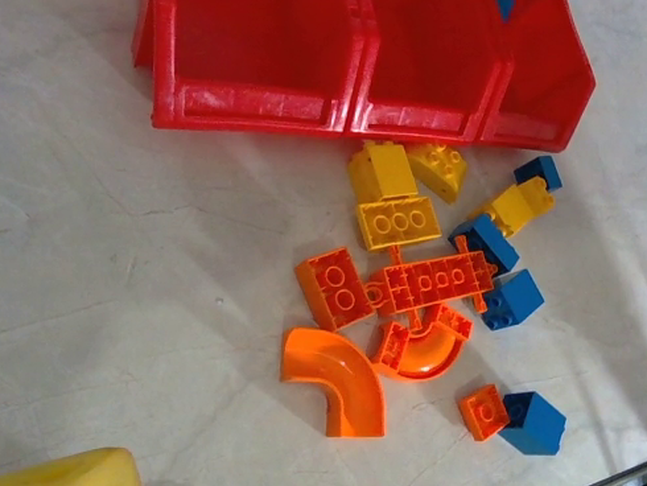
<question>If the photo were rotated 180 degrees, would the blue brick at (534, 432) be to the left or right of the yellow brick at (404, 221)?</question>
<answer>left</answer>
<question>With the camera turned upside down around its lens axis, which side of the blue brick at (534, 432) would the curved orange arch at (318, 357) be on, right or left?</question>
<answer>right</answer>
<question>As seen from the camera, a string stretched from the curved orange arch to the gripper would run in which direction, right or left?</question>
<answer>right</answer>
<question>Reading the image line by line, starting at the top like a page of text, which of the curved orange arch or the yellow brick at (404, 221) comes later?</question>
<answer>the curved orange arch</answer>
